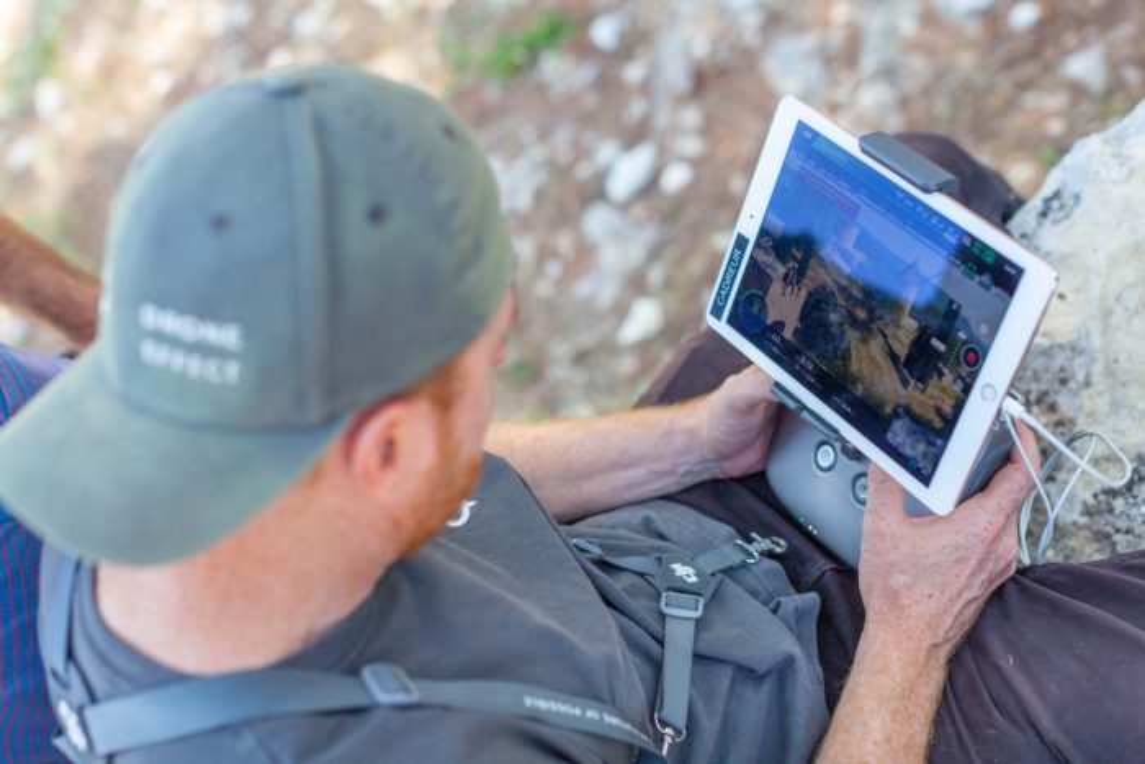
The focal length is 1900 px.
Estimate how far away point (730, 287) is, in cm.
134.7
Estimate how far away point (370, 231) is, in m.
0.987
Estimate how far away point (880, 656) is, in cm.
126.1
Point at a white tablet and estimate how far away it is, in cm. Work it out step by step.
Location: (879, 303)
Edge pixels: (764, 146), (983, 440)
Span in pixels = sqrt((983 - 764)^2 + (440 - 146)^2) = 367 px
Real span ≈ 24.0 cm
Depth = focal length * real span / span in pixels = 1900 * 24.0 / 367 = 124.3 cm
